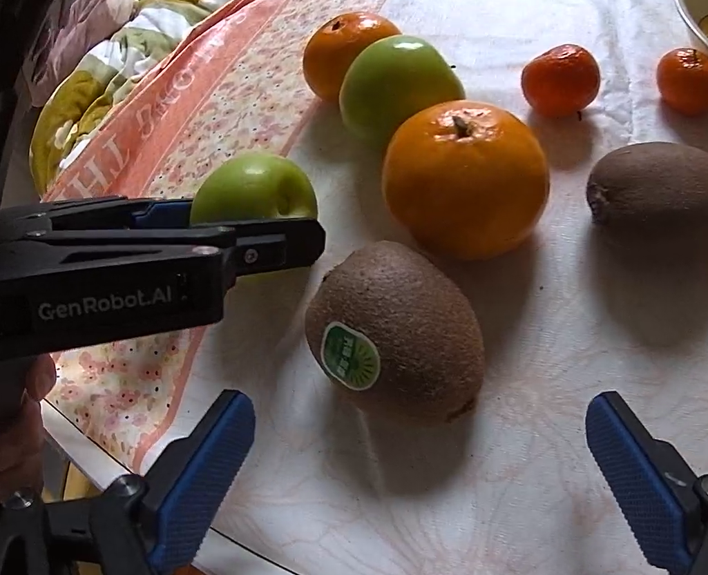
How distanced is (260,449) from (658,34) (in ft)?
1.04

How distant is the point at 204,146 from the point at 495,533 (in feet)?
0.86

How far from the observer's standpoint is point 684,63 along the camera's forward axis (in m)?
0.13

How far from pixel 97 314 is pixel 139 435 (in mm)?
117

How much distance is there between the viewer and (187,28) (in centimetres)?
81.8

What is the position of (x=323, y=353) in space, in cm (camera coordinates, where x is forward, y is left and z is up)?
(12.7, 0.9, -2.0)

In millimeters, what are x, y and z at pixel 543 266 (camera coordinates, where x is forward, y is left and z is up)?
(148, -71, 8)

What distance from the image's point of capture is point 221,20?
0.35m

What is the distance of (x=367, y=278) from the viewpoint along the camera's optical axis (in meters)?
0.12

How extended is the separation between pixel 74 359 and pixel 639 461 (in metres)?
0.27

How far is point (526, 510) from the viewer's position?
0.11 metres

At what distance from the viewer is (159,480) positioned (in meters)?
0.07

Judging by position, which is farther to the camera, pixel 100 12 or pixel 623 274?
pixel 100 12

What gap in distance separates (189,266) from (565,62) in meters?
0.17

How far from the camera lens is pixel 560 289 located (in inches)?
5.58

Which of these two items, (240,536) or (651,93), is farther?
(651,93)

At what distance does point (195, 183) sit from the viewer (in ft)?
0.79

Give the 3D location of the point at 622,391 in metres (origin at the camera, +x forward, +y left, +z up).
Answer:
(0.119, -0.089, -0.036)

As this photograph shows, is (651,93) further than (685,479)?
Yes

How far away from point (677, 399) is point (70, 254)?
0.609 ft

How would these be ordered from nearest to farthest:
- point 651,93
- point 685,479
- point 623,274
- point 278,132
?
point 685,479, point 623,274, point 651,93, point 278,132

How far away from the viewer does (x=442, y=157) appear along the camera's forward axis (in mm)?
126

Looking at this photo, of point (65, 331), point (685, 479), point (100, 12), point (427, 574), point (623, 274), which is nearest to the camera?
point (685, 479)
